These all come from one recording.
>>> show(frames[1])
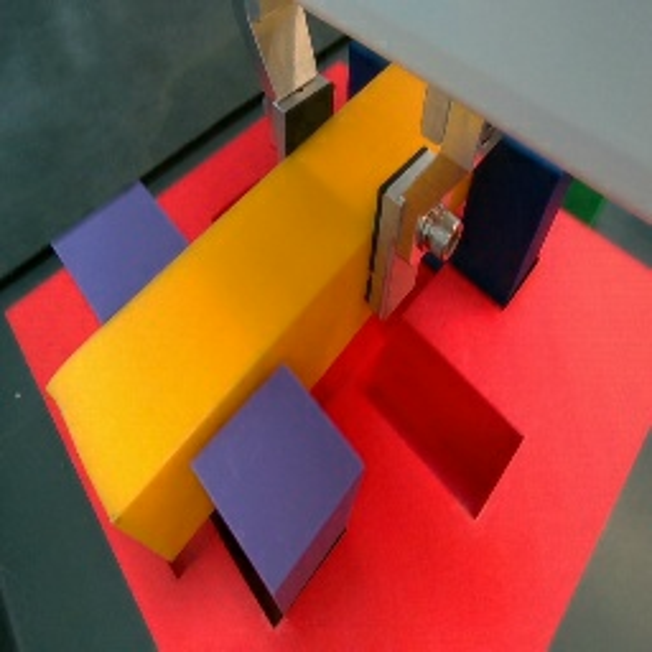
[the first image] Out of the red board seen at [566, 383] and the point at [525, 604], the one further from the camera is the red board seen at [566, 383].
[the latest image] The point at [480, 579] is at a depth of 133 mm.
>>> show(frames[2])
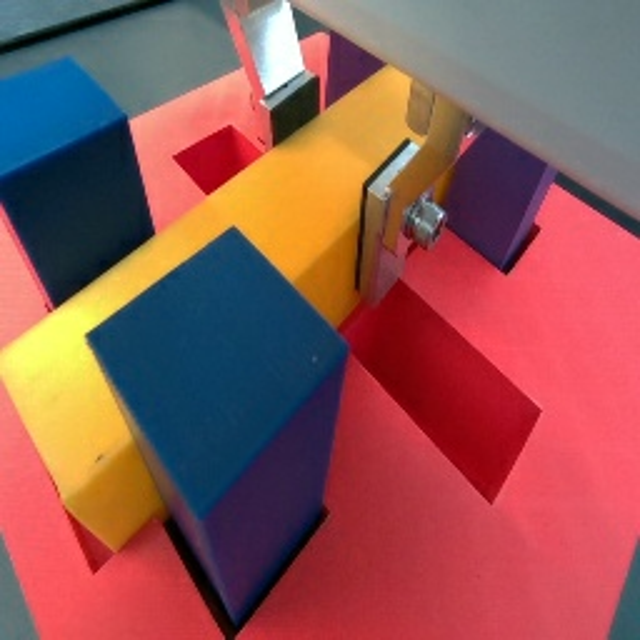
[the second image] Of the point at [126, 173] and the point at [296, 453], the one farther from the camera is the point at [126, 173].
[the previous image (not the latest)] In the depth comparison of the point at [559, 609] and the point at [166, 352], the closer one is the point at [166, 352].
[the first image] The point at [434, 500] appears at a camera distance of 145 mm.
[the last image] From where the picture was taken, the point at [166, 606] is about 91 mm away.
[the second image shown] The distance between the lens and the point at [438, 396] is 159 mm.
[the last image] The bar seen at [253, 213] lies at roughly 114 mm from the camera.
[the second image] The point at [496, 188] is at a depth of 145 mm.
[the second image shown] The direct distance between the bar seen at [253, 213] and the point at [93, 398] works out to 56 mm.
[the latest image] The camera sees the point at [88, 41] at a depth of 336 mm.
